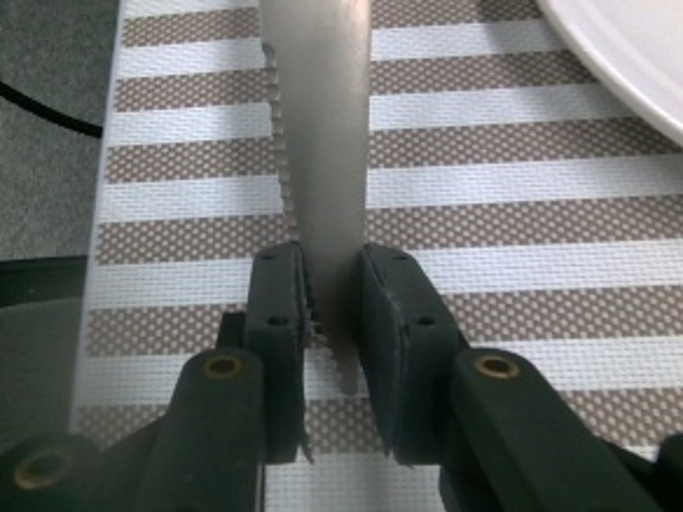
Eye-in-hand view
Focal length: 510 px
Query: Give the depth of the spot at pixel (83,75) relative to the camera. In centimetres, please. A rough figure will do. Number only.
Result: 94
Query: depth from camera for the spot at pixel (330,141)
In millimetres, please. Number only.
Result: 86
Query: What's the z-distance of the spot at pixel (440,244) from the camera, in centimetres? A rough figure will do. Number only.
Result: 13
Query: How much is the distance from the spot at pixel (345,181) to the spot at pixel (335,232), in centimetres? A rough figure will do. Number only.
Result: 1
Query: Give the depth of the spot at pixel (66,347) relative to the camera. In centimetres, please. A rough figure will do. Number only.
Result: 23
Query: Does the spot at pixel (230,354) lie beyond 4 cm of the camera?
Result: Yes
